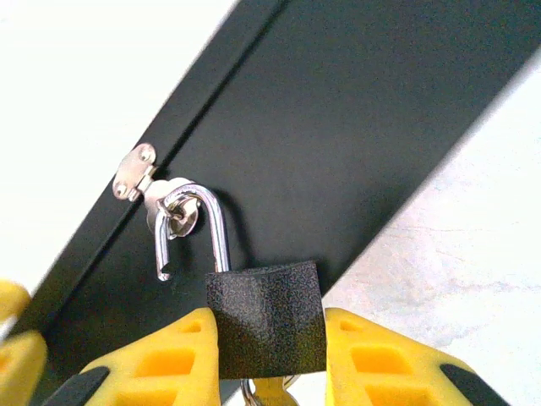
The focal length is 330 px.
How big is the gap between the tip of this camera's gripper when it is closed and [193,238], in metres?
0.041

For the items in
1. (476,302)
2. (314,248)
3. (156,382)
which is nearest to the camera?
(156,382)

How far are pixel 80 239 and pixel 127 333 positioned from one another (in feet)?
0.138

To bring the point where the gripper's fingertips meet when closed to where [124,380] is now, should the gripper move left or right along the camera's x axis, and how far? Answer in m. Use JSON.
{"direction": "left", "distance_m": 0.027}

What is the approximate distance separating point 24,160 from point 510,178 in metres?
0.506

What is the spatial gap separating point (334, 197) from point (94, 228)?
0.092 metres

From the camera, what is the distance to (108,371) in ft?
0.203

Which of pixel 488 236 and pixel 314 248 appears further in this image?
pixel 488 236

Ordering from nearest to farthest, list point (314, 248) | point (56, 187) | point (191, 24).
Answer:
point (314, 248), point (191, 24), point (56, 187)

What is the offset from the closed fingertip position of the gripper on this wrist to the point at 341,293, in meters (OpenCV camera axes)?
(0.058, 0.037, 0.173)

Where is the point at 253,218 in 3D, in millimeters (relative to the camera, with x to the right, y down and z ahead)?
(-5, 5, 114)

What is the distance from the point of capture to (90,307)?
130 millimetres

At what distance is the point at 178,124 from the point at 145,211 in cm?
3.4

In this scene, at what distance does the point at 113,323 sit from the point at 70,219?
292mm

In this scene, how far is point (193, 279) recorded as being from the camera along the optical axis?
0.381 ft

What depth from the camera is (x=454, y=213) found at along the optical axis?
24.2 centimetres

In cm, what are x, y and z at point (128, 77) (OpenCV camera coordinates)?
(-15.0, -13.8, 35.9)

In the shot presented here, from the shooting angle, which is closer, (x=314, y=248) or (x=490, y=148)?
(x=314, y=248)

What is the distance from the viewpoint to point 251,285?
0.284ft

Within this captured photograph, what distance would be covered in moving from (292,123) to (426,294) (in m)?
0.189

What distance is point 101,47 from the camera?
1.237 ft

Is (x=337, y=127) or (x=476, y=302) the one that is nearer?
(x=337, y=127)

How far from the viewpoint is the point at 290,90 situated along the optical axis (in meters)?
0.125

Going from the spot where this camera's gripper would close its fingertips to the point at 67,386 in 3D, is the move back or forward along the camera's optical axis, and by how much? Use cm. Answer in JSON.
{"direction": "back", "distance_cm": 3.4}

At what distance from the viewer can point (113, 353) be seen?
6.8 centimetres

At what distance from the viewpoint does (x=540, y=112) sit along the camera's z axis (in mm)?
228

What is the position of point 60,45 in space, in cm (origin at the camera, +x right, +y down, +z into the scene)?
(-25.1, -19.3, 40.1)
